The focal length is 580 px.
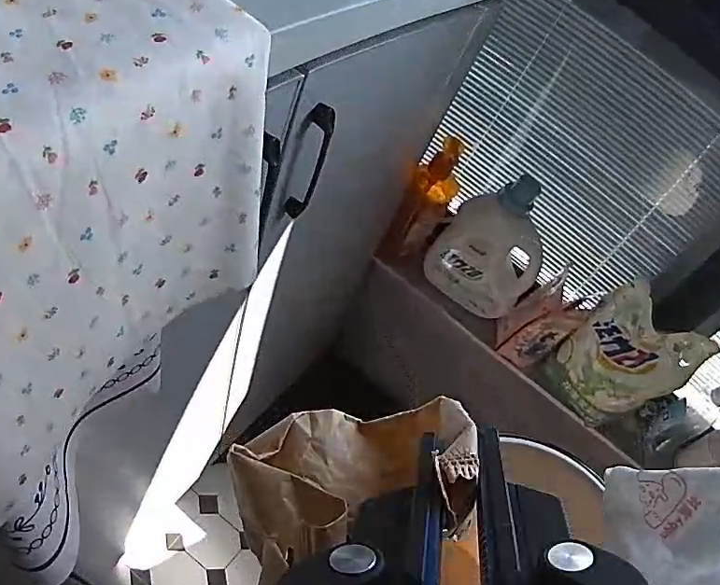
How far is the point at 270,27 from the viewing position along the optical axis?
28.1 cm

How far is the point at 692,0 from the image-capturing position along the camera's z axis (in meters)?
0.545

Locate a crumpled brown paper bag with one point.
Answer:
(324, 477)

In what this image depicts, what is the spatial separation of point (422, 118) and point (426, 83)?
3.02 inches

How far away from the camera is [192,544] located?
3.088 feet

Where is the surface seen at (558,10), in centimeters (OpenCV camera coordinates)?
(25.0, -37.7, 66.1)

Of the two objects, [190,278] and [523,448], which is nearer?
[190,278]

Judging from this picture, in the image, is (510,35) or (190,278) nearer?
(190,278)

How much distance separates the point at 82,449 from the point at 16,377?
0.240 m

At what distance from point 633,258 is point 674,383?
0.203 metres

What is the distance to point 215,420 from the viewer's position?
0.787 m

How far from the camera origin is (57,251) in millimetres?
228

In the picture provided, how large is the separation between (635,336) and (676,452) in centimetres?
28.7

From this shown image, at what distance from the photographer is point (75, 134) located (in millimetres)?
207

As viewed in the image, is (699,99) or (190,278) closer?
(190,278)

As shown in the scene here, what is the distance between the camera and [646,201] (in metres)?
0.740

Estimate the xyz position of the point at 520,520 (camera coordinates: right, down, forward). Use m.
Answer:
(0.025, 0.038, 0.086)

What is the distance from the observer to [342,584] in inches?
2.78
